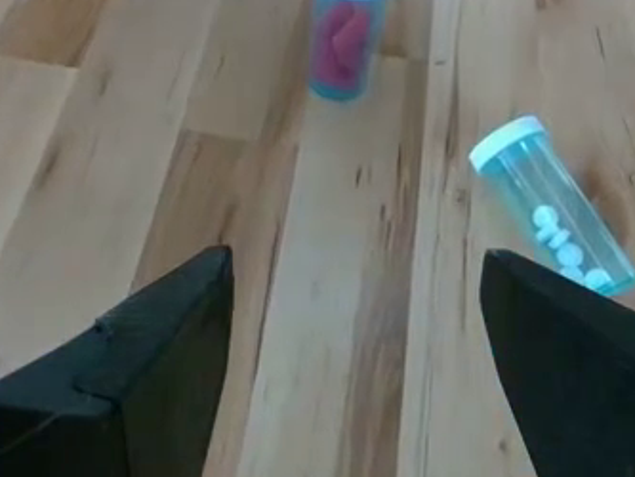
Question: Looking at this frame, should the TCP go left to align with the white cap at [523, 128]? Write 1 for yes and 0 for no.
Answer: 0

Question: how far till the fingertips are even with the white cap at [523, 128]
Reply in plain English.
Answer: For the fingertips to be even with the white cap at [523, 128], the arm must advance 9.8 cm.

